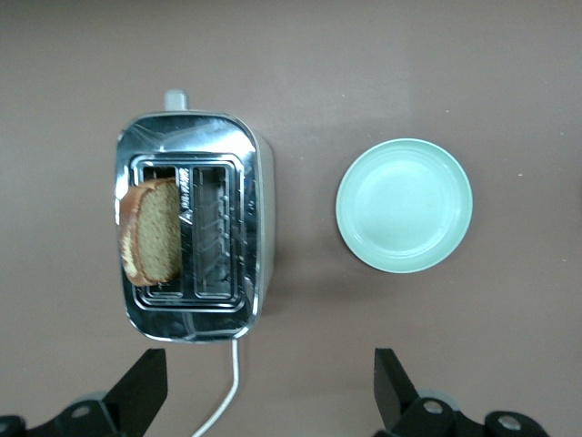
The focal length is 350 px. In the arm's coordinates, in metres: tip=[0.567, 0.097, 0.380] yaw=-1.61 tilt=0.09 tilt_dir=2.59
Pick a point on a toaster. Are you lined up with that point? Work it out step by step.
Toaster: pixel (259, 182)
Spot straight below the gripper: (297, 221)
Gap right in the image: about -0.034 m
Gap up in the image: about 0.070 m
Image right, in the arm's axes = (cos(yaw), sin(yaw)) = (cos(-1.61), sin(-1.61)) = (-0.039, -0.999)
Image up, in the arm's axes = (-sin(yaw), cos(yaw)) = (0.999, -0.039)
Move = gap right * image right + gap up * image up = -0.034 * (-0.039, -0.999) + 0.070 * (0.999, -0.039) = (0.071, 0.031) m
Goal = tip + move = (0.567, 0.097) + (0.071, 0.031) = (0.638, 0.128) m
Distance to move = sqrt(0.071^2 + 0.031^2) = 0.077 m
Lined up (within 0.02 m)? 0.077 >= 0.02, so no
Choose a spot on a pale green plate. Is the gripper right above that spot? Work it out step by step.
Pale green plate: pixel (405, 205)
Spot straight below the gripper: (297, 221)
Gap right in the image: about 0.163 m
Gap up in the image: about 0.022 m
Image right, in the arm's axes = (cos(yaw), sin(yaw)) = (cos(-1.61), sin(-1.61)) = (-0.039, -0.999)
Image up, in the arm's axes = (-sin(yaw), cos(yaw)) = (0.999, -0.039)
Move = gap right * image right + gap up * image up = 0.163 * (-0.039, -0.999) + 0.022 * (0.999, -0.039) = (0.016, -0.164) m
Goal = tip + move = (0.567, 0.097) + (0.016, -0.164) = (0.583, -0.067) m
Distance to move = sqrt(0.016^2 + (-0.164)^2) = 0.165 m
Lined up (within 0.02 m)? 0.165 >= 0.02, so no
